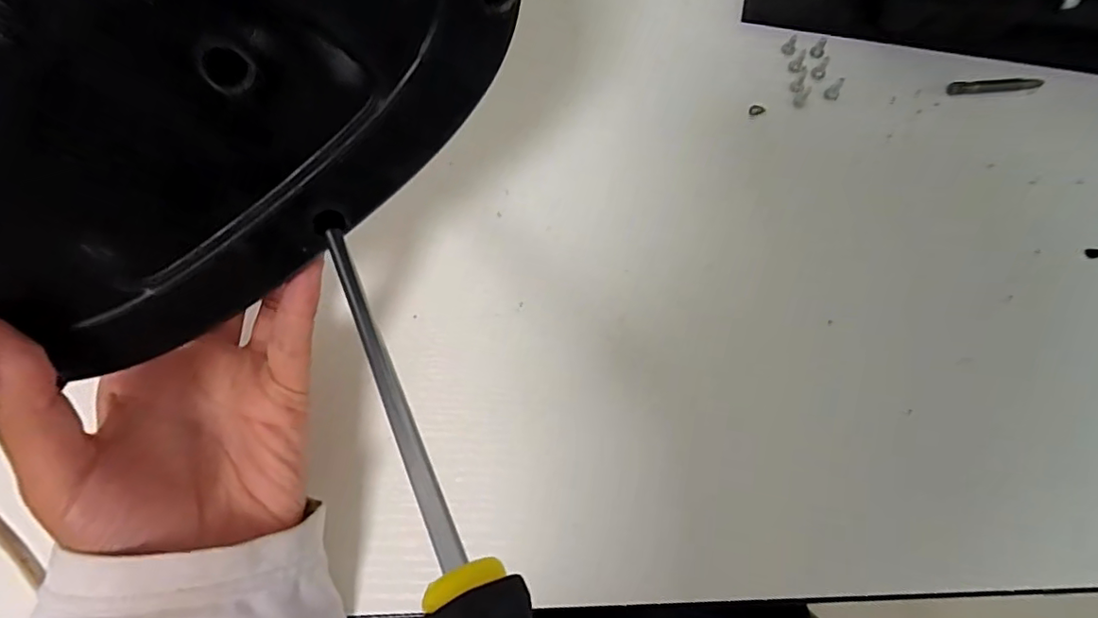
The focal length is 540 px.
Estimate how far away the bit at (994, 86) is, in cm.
28.6
